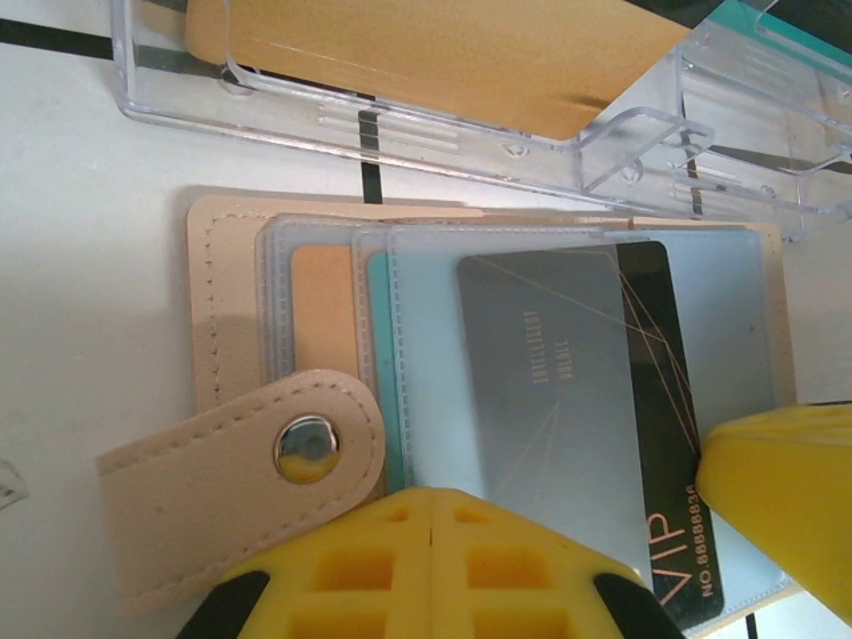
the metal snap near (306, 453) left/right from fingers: 2.0 cm to the left
